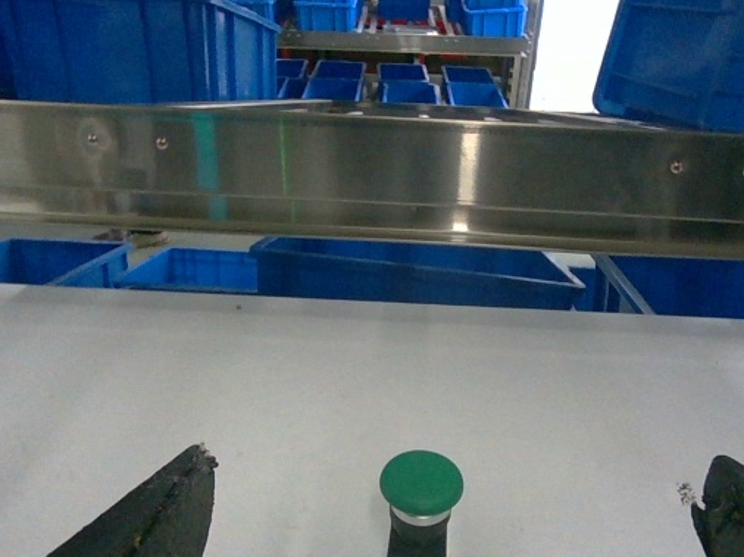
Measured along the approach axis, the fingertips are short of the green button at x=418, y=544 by 10.9 cm.
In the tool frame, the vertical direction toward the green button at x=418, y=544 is down.
